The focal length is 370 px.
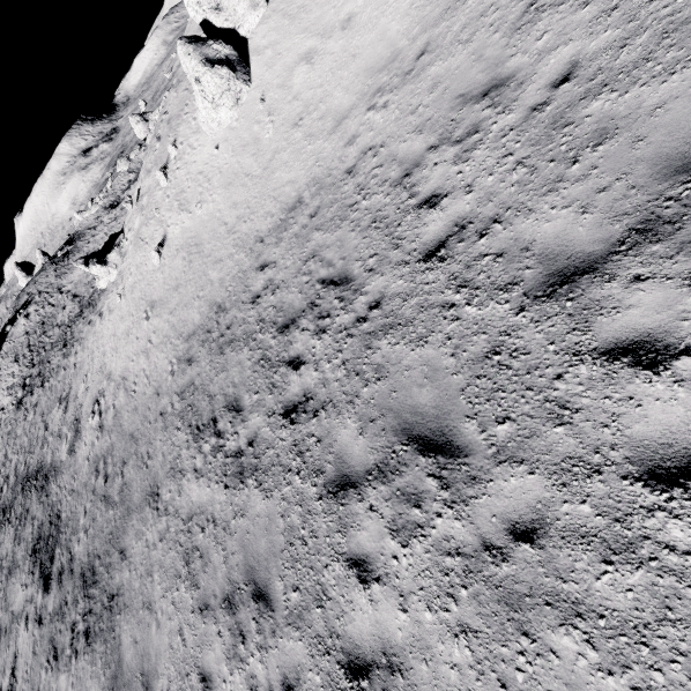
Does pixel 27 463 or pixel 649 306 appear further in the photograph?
pixel 27 463

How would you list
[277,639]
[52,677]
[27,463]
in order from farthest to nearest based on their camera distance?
1. [27,463]
2. [52,677]
3. [277,639]

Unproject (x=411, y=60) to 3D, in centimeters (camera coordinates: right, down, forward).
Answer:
(148, -639, 818)

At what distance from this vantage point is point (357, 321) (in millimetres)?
6906

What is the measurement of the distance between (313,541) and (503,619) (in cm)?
302

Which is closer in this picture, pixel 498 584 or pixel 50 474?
pixel 498 584

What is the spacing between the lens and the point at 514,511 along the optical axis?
3.88 metres

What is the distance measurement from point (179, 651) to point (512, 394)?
8111 mm

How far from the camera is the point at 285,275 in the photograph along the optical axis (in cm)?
951

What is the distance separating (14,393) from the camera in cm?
3585

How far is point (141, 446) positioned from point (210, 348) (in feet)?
14.8

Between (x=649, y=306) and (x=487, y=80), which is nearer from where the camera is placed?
(x=649, y=306)

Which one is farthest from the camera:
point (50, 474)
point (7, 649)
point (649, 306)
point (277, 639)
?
point (50, 474)

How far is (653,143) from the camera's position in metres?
3.97

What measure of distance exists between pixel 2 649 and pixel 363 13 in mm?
26099

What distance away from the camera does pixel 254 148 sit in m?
13.0

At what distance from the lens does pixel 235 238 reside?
12.6 meters

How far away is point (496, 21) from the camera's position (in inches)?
255

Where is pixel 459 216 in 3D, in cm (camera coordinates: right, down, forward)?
(180, -205, 586)

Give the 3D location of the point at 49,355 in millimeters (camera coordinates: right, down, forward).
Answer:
(-27398, 880, 33489)

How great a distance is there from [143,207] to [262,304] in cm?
1475

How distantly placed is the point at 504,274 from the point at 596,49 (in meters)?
3.21

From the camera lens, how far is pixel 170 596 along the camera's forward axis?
8274 mm
